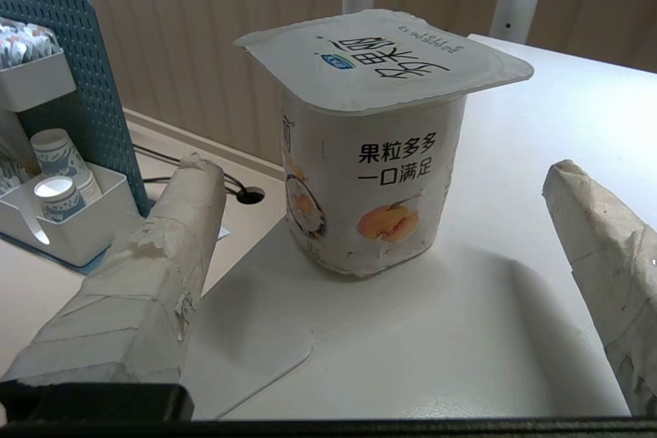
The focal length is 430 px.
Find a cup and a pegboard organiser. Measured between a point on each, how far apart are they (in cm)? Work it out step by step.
Cup: at (57, 193), depth: about 65.5 cm
Pegboard organiser: at (86, 111), depth: about 70.6 cm
Gap across the image: about 13.9 cm
Depth gap = 70.6 - 65.5 = 5.1 cm
Distance = sqrt(gap across the image^2 + depth gap^2) = sqrt(13.9^2 + 5.1^2) = 14.8 cm
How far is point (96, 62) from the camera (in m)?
0.633
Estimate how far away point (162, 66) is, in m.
0.945
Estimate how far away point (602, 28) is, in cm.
53.9
